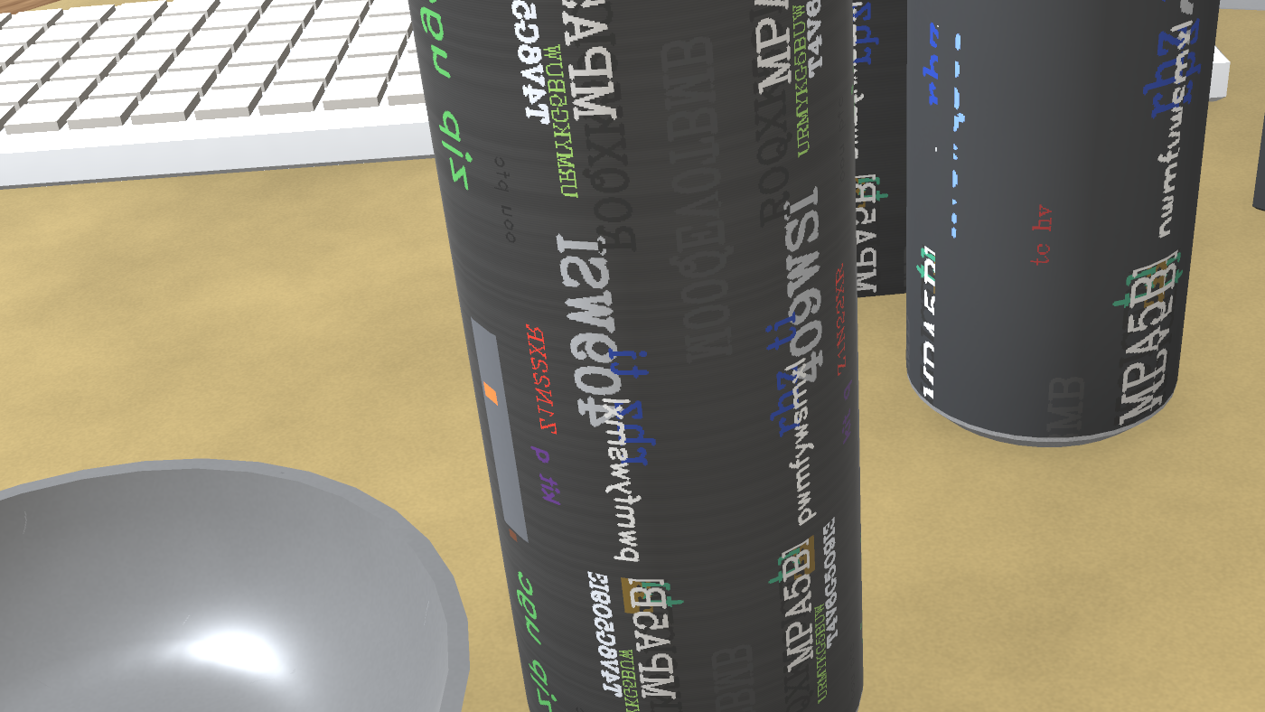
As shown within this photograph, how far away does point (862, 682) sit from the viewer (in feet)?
0.766

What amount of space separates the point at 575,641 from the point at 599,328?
52 millimetres

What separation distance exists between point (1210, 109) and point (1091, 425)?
174mm

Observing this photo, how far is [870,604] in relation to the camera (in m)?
0.258

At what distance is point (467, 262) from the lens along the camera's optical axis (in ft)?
0.616

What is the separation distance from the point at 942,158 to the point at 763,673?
0.350ft

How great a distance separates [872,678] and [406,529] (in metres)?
0.078

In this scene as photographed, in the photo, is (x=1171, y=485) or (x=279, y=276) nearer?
(x=1171, y=485)

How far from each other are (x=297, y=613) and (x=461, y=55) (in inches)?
4.62

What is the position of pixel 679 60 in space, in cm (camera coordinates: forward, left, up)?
(16.1, -0.5, 3.1)

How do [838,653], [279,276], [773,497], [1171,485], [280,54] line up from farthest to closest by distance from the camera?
1. [280,54]
2. [279,276]
3. [1171,485]
4. [838,653]
5. [773,497]

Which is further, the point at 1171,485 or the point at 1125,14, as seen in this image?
the point at 1171,485

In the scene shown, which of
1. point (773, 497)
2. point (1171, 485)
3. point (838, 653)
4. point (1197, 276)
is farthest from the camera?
point (1197, 276)

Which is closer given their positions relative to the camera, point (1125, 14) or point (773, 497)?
point (773, 497)

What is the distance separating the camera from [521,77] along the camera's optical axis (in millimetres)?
165

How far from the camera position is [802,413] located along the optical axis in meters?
0.191

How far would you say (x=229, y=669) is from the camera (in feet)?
0.822

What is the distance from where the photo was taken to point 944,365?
0.291 m

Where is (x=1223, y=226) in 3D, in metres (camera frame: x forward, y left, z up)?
(0.362, -0.140, 0.031)

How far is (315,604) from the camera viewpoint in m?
0.250

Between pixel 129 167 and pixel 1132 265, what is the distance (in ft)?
0.961

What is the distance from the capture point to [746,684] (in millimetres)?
208

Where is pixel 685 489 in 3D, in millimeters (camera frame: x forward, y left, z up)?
(190, -7, -17)
